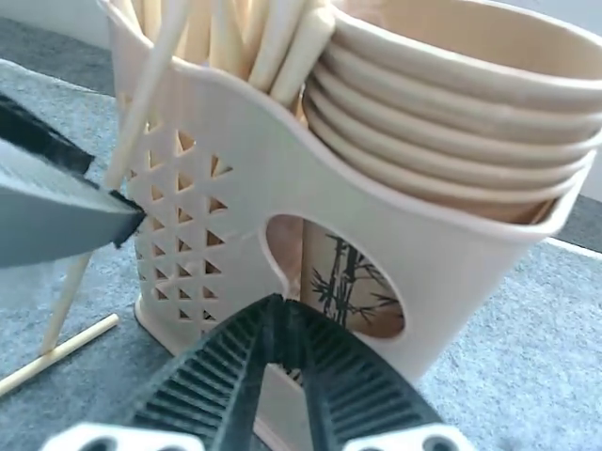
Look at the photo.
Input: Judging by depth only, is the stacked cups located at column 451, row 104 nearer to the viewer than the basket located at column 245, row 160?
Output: yep
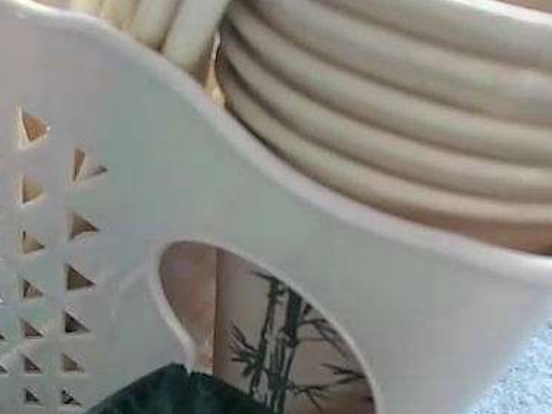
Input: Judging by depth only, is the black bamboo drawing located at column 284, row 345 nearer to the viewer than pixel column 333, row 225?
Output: nope
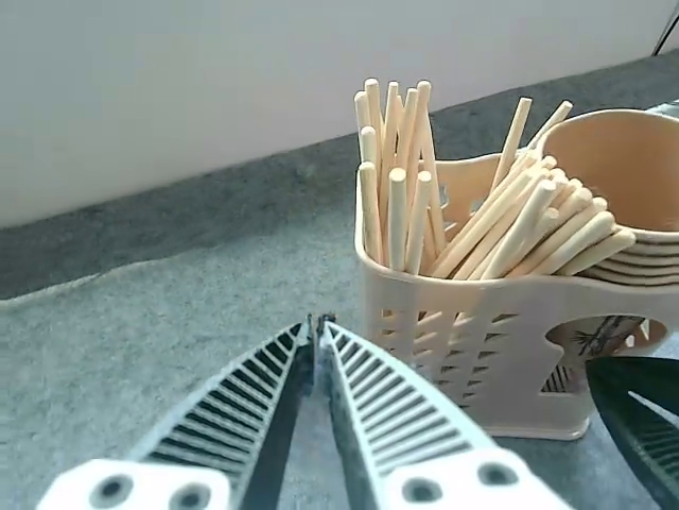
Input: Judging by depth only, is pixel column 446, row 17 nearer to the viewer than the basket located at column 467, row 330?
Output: nope
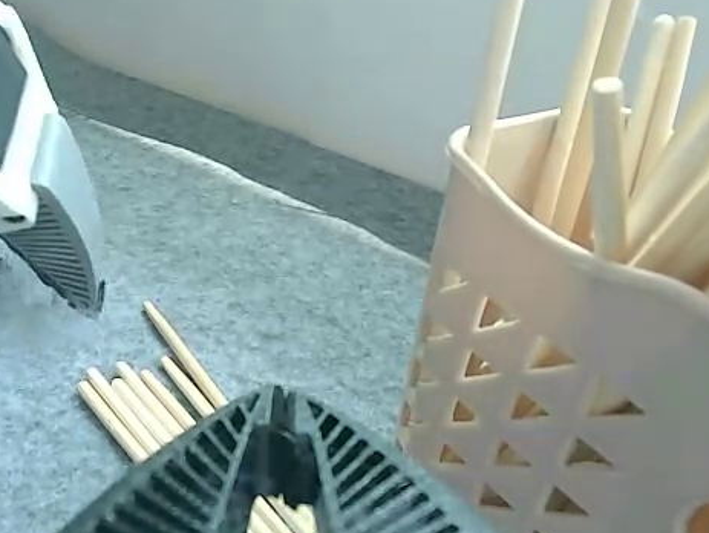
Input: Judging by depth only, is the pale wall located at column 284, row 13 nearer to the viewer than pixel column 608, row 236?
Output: nope
